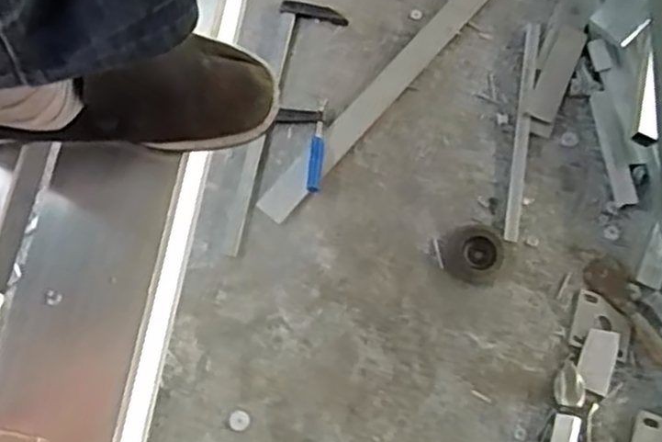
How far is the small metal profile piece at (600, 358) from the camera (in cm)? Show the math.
Edges: (604, 330), (589, 392)
Physical span ≈ 9.6 cm
Span in pixels = √((604 - 589)² + (392 - 330)²) = 64 px
Focal length ≈ 720 px
Depth = focal length × physical span / span in pixels = 720 × 9.6 / 64 = 108.0 cm
